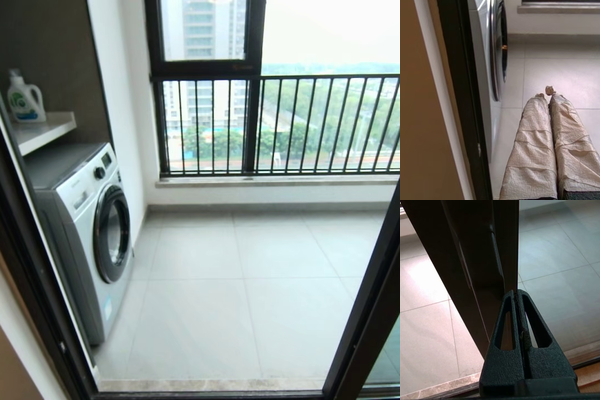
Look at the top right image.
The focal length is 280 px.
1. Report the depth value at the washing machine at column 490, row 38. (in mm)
approx. 952 mm
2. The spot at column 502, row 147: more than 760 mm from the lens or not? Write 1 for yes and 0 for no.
1
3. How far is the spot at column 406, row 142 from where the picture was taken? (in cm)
approx. 55.5 cm
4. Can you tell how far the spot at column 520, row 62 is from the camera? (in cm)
approx. 188.4 cm
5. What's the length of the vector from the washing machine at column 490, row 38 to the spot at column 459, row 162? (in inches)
approx. 18.5 in
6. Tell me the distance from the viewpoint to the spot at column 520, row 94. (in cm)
approx. 162.8 cm
